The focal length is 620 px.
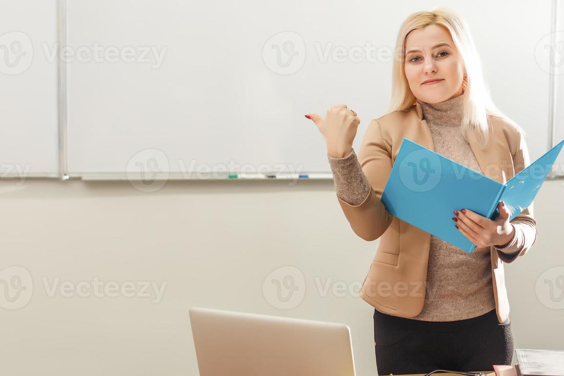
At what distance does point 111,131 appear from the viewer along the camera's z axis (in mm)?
2333

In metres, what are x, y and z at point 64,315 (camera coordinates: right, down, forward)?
(-0.81, 0.47, 2.36)

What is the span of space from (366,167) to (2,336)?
1553mm

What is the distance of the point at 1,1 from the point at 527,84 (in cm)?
204

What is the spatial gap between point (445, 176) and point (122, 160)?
1.41m

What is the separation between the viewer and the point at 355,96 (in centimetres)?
246

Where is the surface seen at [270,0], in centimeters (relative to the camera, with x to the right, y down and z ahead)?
(-4, -72, 237)

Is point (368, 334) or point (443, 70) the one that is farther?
point (368, 334)

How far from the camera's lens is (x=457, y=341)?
155 cm

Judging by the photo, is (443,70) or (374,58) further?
(374,58)

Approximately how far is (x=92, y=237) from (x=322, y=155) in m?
0.93

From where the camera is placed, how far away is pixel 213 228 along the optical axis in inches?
95.3

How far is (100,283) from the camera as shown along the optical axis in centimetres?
238

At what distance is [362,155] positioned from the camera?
65.5 inches

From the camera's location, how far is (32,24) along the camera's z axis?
2272 millimetres

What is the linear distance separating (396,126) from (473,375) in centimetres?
66

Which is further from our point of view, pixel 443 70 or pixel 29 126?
pixel 29 126

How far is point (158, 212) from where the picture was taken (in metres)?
2.39

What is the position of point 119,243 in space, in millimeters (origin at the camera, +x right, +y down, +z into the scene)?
(-612, 209, 2378)

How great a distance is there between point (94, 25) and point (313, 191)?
1.02 meters

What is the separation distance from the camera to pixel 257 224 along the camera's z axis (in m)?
2.44
